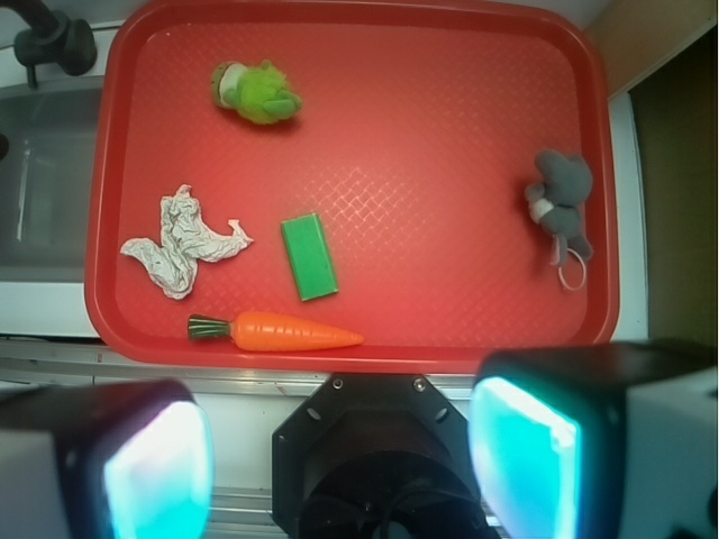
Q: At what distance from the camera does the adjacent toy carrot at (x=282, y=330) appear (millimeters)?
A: That's 265 mm.
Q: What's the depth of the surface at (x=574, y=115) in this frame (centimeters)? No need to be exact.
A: That's 30 cm.
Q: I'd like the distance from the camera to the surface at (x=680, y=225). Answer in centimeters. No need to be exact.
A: I'd say 27 cm.
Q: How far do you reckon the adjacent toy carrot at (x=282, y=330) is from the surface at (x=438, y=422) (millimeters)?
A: That's roughly 129 mm.
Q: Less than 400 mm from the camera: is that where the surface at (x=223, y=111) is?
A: Yes.
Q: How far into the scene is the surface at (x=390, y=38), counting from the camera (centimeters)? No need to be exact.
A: The surface at (x=390, y=38) sits about 30 cm away.
